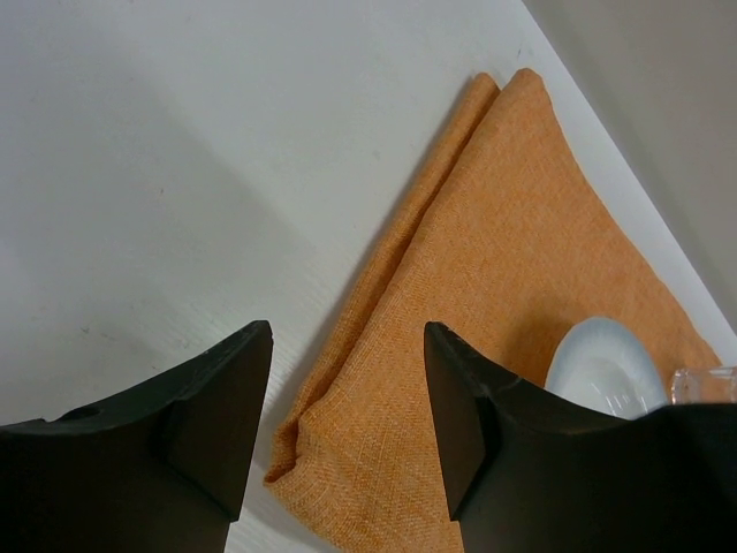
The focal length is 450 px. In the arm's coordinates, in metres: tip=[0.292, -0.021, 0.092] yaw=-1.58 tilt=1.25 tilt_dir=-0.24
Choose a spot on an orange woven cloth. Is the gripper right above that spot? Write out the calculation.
Orange woven cloth: pixel (500, 248)
Going straight down, the gripper lands at: (258, 358)
Error right in the picture ≈ 0.175 m
Error up in the picture ≈ 0.092 m
Picture right, in the arm's axes = (cos(yaw), sin(yaw)) = (cos(-1.58), sin(-1.58)) = (-0.009, -1.000)
Picture up, in the arm's axes = (-sin(yaw), cos(yaw)) = (1.000, -0.009)
Move = error right * picture right + error up * picture up = 0.175 * (-0.009, -1.000) + 0.092 * (1.000, -0.009) = (0.090, -0.176) m
Goal = tip + move = (0.292, -0.021) + (0.090, -0.176) = (0.382, -0.197) m
Distance to move = sqrt(0.090^2 + (-0.176)^2) = 0.198 m
Lined up (within 0.02 m)? 0.198 >= 0.02, so no
